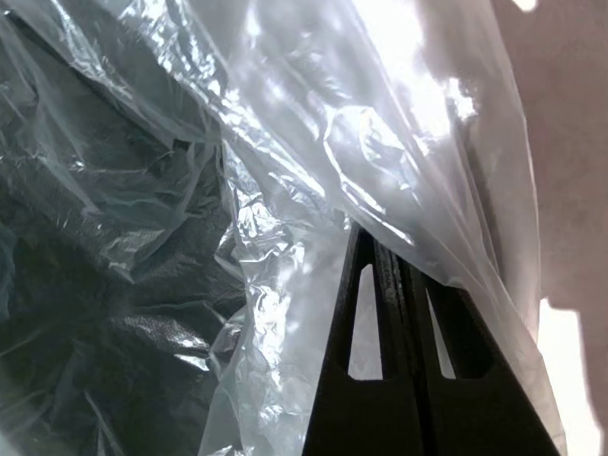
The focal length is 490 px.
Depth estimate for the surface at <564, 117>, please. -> about 335 mm
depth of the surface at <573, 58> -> about 324 mm
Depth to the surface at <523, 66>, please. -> about 341 mm
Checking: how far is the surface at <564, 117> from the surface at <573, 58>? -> about 39 mm
